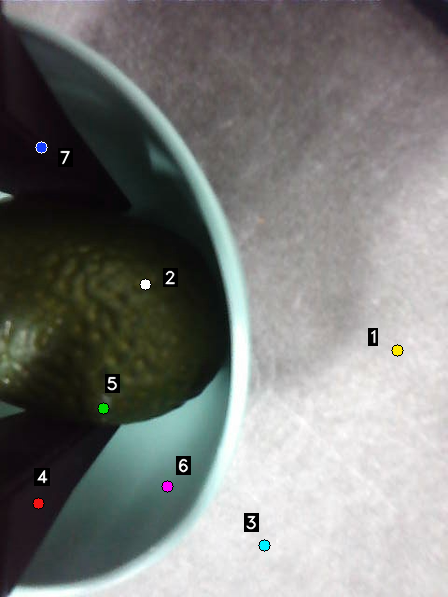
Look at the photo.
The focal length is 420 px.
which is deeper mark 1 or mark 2 mark 1
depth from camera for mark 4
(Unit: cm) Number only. 7.4
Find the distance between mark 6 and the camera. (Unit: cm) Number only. 13.9
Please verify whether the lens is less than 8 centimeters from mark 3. No.
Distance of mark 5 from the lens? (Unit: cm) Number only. 8.4
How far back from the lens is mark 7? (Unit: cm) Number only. 7.9
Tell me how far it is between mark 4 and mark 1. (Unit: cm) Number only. 10.5
